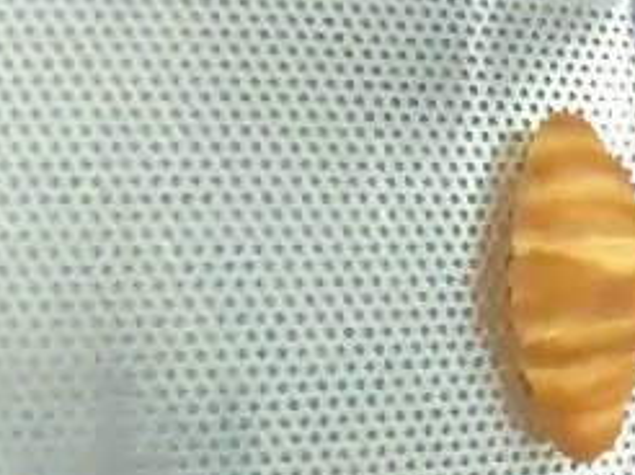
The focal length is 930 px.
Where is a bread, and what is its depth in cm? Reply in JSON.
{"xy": [576, 287], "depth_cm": 35.7}
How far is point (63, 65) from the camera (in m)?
0.360
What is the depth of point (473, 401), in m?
0.389
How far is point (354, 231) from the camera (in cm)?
38.3
